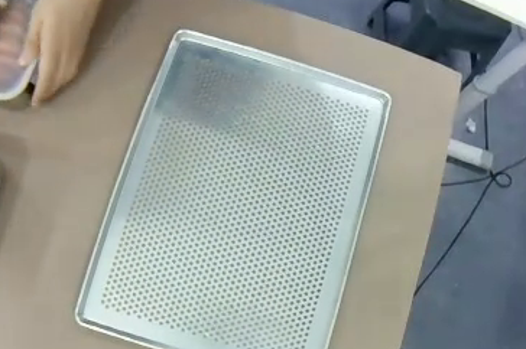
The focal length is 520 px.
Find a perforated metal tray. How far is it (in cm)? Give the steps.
Pixel: (234, 202)
Edges: (120, 173), (354, 243)
Size in pixels = √((354 - 120)² + (243 - 173)²) = 244 px
Actual size ≈ 30.9 cm
Depth = focal length × actual size / size in pixels = 520 × 30.9 / 244 = 65.9 cm
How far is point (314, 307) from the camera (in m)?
0.643
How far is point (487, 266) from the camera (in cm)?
163.0
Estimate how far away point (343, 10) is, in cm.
167.6
